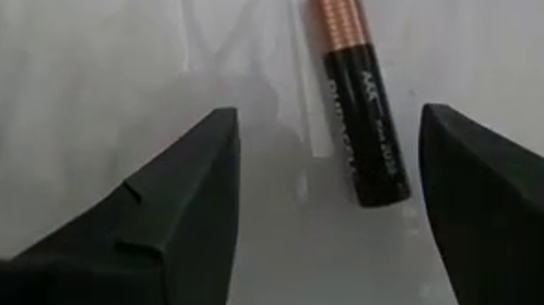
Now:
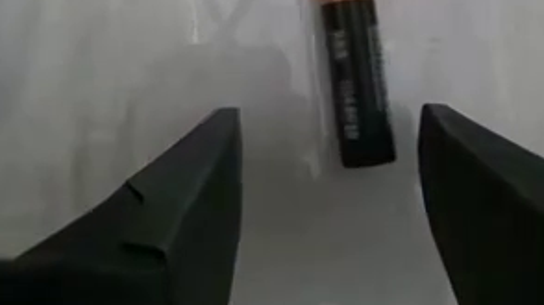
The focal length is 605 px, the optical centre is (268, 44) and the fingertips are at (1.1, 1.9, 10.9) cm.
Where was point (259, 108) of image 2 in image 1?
[254, 139]
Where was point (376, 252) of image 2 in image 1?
[374, 279]
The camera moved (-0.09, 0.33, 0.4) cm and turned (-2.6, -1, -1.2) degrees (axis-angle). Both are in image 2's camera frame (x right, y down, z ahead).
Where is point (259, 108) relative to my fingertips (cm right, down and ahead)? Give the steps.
Match in image 1: (254, 139)
Lens distortion: small
Corrected for the turn = (254, 139) rotated by (2.6, 1, 1.2) degrees = (263, 111)
Disparity in x = 263 − 259 = 4 px, too small to triangulate
Depth ≈ 11.6 cm
Right of the camera = (x − centre x) × depth / focal length = (259 − 268) × 11.6 / 605 = -0.2 cm
Down from the camera = (y − centre y) × depth / focal length = (108 − 44) × 11.6 / 605 = 1.2 cm
Offset = (right, down, depth) − fingertips = (-0.2, 1.2, 11.6) − (1.1, 1.9, 10.9) = (-1.3, -0.7, 0.7) cm
Is that point where the fingertips would close? maybe
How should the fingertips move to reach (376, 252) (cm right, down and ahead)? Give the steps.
Match in image 1: (374, 279)
Lens distortion: small
Corrected for the turn = (374, 279) rotated by (2.6, 1, 1.2) degrees = (378, 251)
Disparity in x = 378 − 376 = 2 px, too small to triangulate
Depth ≈ 11.5 cm
Right of the camera = (x − centre x) × depth / focal length = (376 − 268) × 11.5 / 605 = 2.1 cm
Down from the camera = (y − centre y) × depth / focal length = (252 − 44) × 11.5 / 605 = 4.0 cm
Offset = (right, down, depth) − fingertips = (2.1, 4.0, 11.5) − (1.1, 1.9, 10.9) = (1.0, 2.1, 0.6) cm
Is that point where the fingertips would close? no
